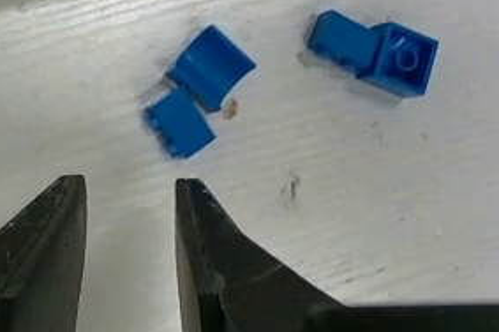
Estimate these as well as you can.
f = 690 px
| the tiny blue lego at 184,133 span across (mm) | 11 |
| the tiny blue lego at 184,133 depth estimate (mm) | 170 |
